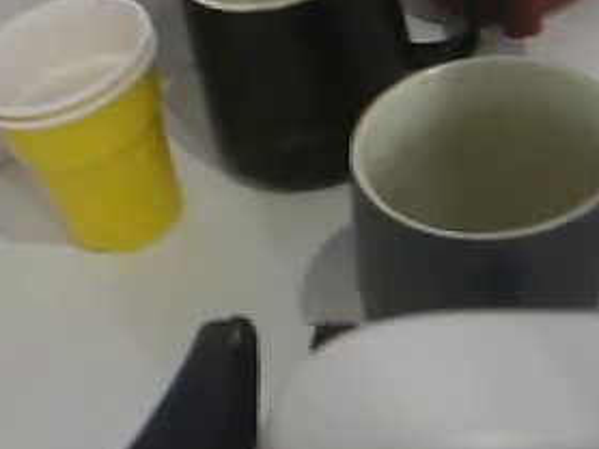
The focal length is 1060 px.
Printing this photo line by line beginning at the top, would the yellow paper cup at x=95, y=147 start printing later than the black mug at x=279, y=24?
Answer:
yes
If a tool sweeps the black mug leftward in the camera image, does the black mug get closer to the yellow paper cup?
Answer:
yes
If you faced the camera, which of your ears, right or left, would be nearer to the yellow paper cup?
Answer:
right
